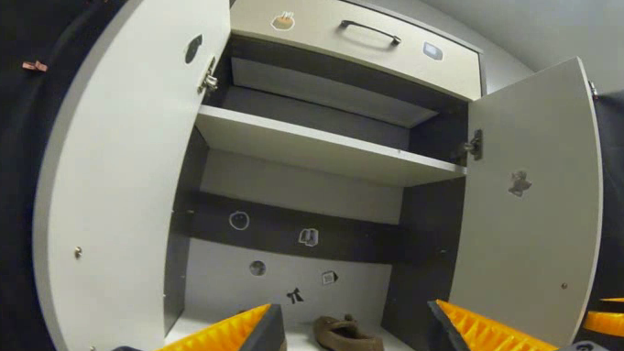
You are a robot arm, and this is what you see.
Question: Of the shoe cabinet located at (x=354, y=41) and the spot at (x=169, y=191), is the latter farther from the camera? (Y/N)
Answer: N

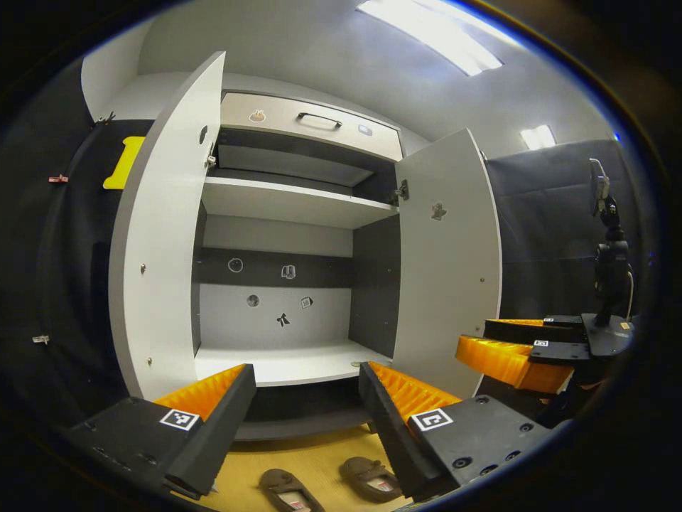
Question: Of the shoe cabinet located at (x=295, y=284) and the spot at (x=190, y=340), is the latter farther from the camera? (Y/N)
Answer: N

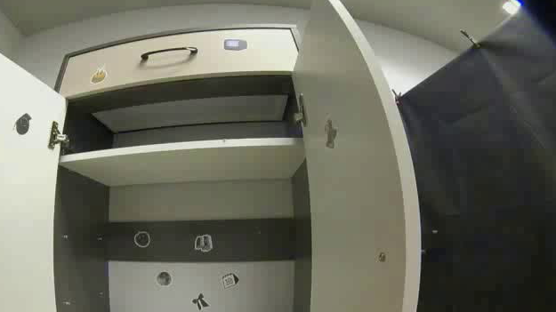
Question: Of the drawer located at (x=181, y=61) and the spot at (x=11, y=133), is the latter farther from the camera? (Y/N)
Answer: N

